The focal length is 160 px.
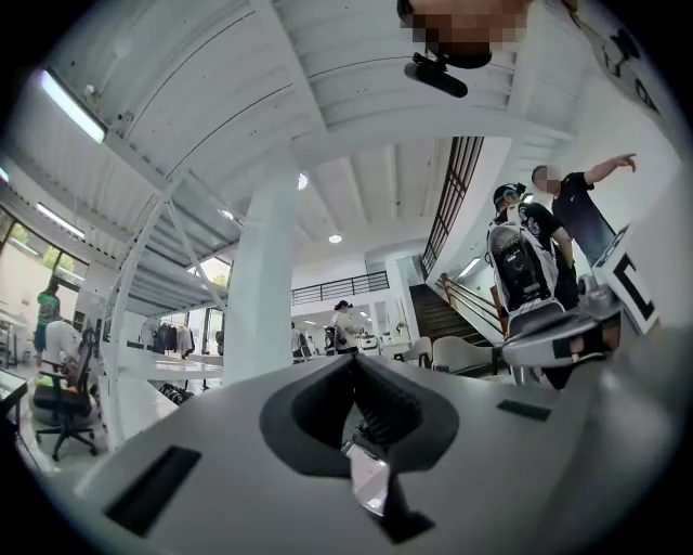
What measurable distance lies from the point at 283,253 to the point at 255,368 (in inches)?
23.31

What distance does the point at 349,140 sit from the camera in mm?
1147

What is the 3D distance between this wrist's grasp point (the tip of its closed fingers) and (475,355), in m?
1.309

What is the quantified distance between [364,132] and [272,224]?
43.09 inches

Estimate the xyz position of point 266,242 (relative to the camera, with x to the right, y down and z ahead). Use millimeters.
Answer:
(-413, -168, 749)

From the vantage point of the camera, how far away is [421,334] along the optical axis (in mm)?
2149

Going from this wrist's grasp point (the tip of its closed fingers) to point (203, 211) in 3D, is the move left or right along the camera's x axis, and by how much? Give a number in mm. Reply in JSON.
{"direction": "left", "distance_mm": 868}

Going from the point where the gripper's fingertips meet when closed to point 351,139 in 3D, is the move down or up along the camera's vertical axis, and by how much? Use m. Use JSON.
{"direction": "up", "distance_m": 1.210}

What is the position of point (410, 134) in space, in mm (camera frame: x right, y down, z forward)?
(524, -1227, 1108)

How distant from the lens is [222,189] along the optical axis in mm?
1311

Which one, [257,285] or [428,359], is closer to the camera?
[257,285]

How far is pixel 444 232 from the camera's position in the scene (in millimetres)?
3816

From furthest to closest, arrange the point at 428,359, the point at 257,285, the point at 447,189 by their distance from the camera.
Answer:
1. the point at 447,189
2. the point at 428,359
3. the point at 257,285

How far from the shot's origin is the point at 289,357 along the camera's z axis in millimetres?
720

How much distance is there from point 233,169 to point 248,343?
1.882 meters

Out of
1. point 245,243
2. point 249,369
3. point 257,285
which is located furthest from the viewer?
point 245,243

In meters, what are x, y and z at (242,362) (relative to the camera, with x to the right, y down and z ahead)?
(-0.430, 0.343, 0.535)

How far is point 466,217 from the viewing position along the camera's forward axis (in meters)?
2.462

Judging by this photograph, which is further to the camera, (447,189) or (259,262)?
(447,189)

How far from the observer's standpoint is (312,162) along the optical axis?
4.231 feet

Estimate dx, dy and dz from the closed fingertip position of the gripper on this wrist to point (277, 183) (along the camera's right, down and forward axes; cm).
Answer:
(-48.1, -65.5, 81.9)

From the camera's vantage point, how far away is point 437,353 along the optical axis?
101.4 centimetres

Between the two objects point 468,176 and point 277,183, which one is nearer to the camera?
point 277,183

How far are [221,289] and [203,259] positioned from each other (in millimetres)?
754

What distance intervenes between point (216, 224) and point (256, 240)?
0.403 meters

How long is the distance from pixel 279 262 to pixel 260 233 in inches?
7.28

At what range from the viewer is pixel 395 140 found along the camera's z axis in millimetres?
1158
